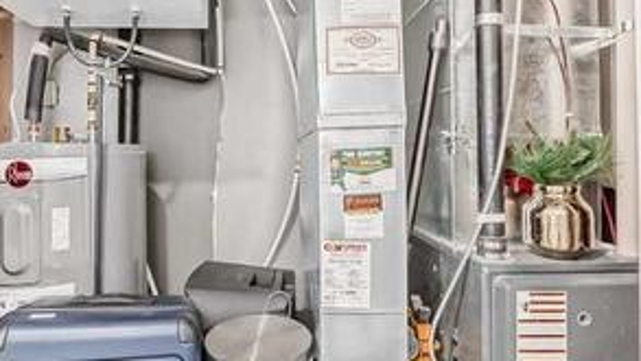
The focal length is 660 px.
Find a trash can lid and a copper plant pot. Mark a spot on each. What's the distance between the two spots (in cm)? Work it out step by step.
Trash can lid: at (259, 346), depth ~ 149.6 cm
Copper plant pot: at (558, 222), depth ~ 143.7 cm
Offset in the image plane ~ 71.7 cm
Depth offset = 149.6 - 143.7 = 5.9 cm
Straight-line distance = sqrt(offset in the image plane**2 + depth offset**2) = sqrt(71.7**2 + 5.9**2) = 71.9 cm
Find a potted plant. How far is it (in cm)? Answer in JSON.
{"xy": [561, 191], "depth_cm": 145.1}
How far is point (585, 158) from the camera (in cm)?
142.5
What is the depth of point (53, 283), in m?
1.68
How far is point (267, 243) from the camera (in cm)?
217.1
